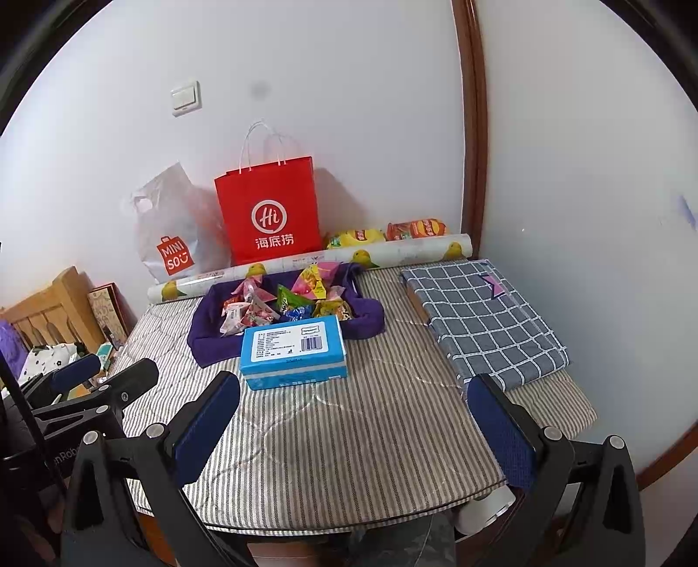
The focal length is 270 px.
Input: So how far is the blue tissue box at 295,351 from point 210,352? (in metres) Just the number.
Output: 0.179
Input: Estimate the distance from the camera to the blue tissue box at 295,351. (in metres) Just the number.
Output: 0.370
Input: Estimate how far from the lens point 350,216 is. (in metres) Just the number.
Output: 0.752
Input: What's the range from the camera to point 210,352? (in metres) Just the number.
Output: 0.419
Input: Find which of point 219,445 and point 281,303 lies farther from the camera.
Output: point 281,303
Input: How far apart are point 219,445 and point 350,216 in real space, point to point? (in metres) Just the number.
Output: 0.657
Input: Depth estimate for point 283,140, please. (in metres) Just the number.
Output: 0.599
Input: How far into the scene is point 283,205, counting from the camera? (in metres) Just the number.
Output: 0.575
